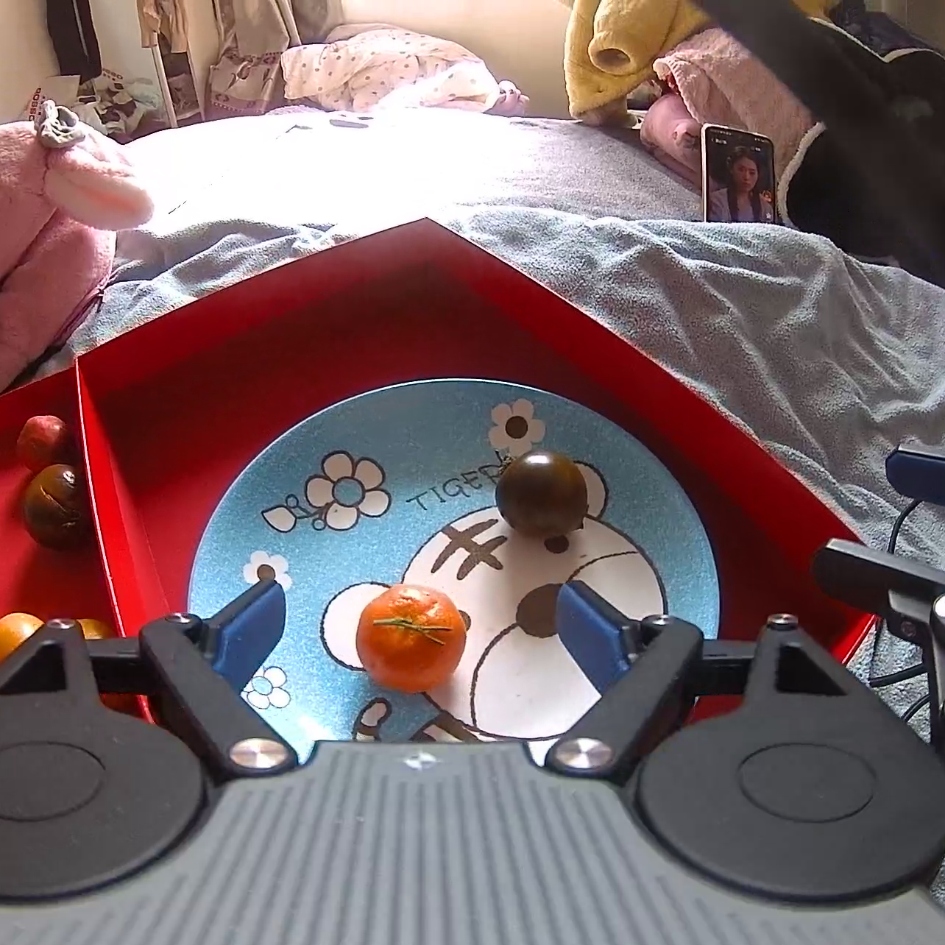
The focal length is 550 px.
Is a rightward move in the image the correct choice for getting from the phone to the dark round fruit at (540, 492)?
no

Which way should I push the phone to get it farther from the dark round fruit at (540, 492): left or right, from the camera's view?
right

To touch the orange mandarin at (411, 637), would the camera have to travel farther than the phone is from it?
no

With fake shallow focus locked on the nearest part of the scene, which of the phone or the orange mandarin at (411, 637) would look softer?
the phone

